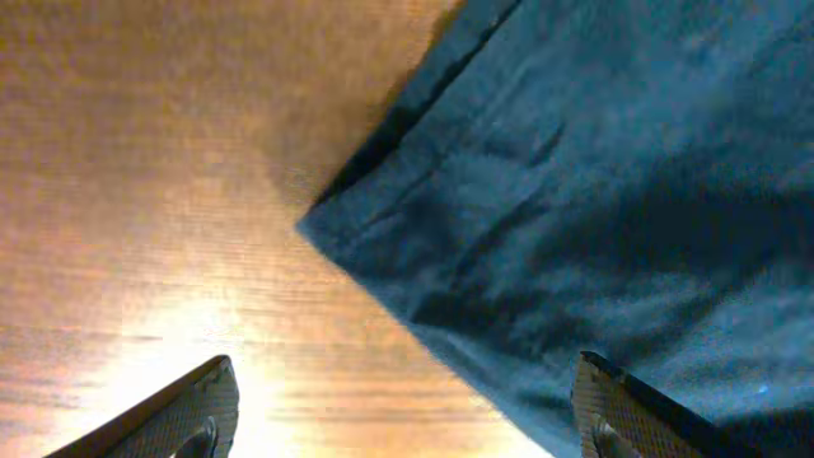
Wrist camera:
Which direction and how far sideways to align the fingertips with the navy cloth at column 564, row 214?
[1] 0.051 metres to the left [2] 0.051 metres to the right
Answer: [2]
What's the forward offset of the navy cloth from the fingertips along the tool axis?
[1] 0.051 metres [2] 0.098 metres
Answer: [1]
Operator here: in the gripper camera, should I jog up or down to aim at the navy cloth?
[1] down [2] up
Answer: [2]
